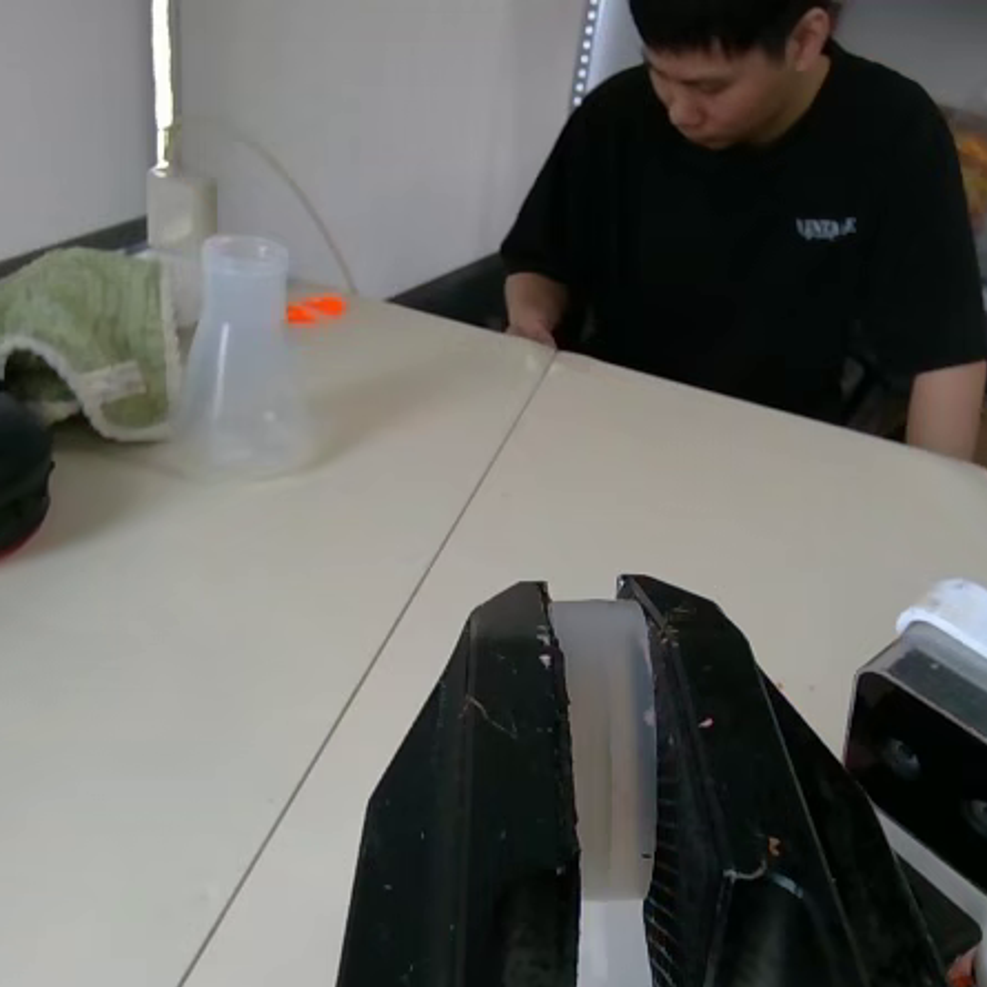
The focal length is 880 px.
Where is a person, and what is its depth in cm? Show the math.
Location: (746, 200)
Edges: (559, 137), (974, 250)
Span in the image = sqrt((974 - 559)^2 + (250 - 137)^2) = 430 px
Real span ≈ 48.4 cm
Depth = focal length * real span / span in the image = 880 * 48.4 / 430 = 99.1 cm
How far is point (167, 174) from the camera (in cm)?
70.1
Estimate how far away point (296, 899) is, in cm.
31.1
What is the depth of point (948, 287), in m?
0.931
